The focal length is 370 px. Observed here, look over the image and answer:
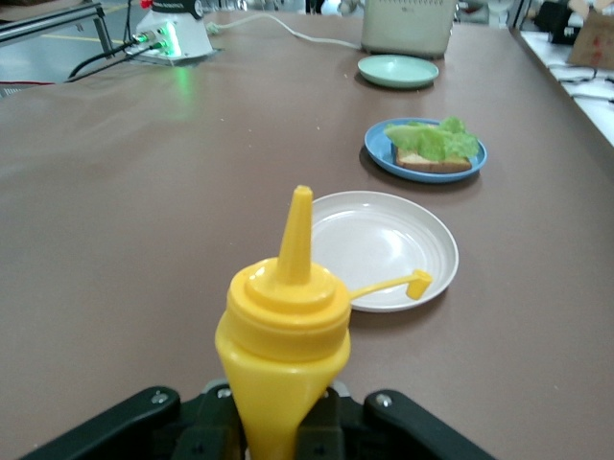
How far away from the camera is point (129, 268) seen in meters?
0.424

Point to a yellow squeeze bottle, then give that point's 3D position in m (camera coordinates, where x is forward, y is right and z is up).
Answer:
(285, 355), at (0.100, -0.007, -0.033)

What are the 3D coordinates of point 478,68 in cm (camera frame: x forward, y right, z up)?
(101.5, 46.4, 45.1)

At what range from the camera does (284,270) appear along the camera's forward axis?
0.106 metres

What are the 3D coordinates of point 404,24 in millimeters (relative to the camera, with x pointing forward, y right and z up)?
(1019, 262, 574)

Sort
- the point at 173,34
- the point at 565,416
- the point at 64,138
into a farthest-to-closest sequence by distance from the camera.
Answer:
the point at 173,34 > the point at 64,138 > the point at 565,416

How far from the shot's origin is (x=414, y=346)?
35.5 centimetres

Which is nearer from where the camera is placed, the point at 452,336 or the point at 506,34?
the point at 452,336

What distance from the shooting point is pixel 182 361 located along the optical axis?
33.8 cm

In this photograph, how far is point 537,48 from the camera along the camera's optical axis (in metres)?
1.198

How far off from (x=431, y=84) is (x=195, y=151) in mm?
608

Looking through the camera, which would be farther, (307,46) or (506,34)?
(506,34)

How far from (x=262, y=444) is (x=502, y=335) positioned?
0.333 metres

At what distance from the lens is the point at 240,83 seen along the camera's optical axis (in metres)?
0.881

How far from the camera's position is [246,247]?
0.455 metres

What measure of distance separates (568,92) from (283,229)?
84.9cm

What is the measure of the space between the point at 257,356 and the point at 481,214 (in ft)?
1.606

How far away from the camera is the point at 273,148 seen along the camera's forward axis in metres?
0.648
